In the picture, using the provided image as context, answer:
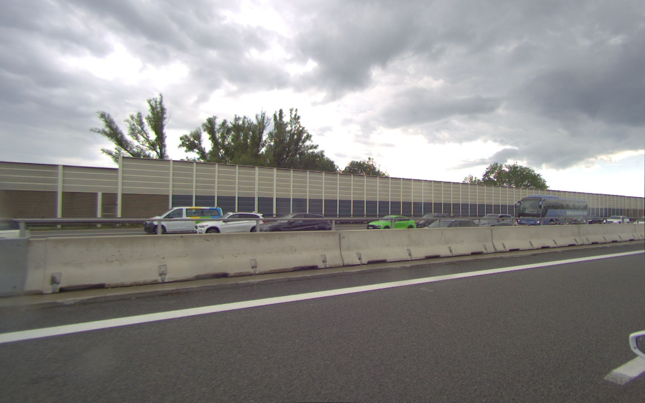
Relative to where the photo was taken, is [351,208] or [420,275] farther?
[351,208]

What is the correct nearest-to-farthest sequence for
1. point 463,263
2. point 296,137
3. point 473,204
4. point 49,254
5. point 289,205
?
1. point 49,254
2. point 463,263
3. point 289,205
4. point 473,204
5. point 296,137

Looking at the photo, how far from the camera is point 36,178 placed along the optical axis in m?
25.6

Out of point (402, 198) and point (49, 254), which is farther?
point (402, 198)

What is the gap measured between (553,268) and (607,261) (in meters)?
2.30

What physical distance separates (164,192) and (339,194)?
1881 centimetres

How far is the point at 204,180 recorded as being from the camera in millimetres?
31637

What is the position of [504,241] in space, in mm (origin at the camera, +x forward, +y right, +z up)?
(11348, 6169, -1237)

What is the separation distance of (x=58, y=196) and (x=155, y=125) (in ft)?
67.6

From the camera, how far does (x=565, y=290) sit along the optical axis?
19.4 ft

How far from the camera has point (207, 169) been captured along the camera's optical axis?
3175 cm

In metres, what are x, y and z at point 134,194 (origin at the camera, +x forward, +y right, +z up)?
(28.58, -16.43, 0.79)

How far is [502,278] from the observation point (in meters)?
6.78

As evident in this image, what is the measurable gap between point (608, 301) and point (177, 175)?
1228 inches

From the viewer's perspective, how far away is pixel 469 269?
25.3 feet

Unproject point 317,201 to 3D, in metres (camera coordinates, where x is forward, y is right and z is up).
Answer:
(37.87, -0.86, 0.23)

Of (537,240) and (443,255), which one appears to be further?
(537,240)

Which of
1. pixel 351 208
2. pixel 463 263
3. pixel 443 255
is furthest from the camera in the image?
pixel 351 208

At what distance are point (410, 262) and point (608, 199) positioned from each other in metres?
93.7

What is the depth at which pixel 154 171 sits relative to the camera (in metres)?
29.5

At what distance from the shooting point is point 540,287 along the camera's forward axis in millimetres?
6090

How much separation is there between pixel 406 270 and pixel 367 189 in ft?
113

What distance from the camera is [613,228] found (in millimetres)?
16087
